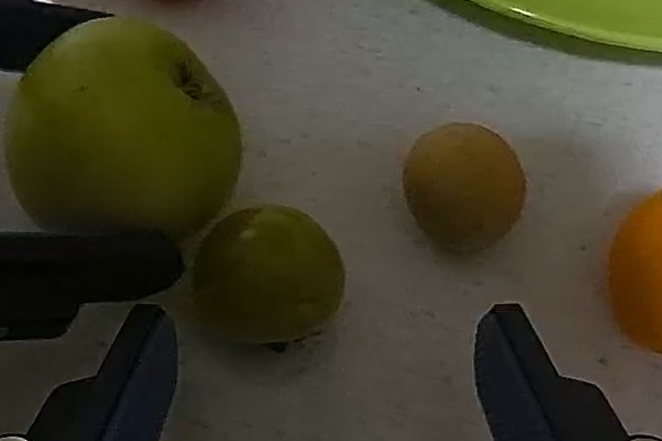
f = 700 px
> I'm curious how wide the brown fruit is. Report lengths in centimetres.
2.6 centimeters
> Quick one: depth of the brown fruit? Report lengths in centimetres.
14.1 centimeters
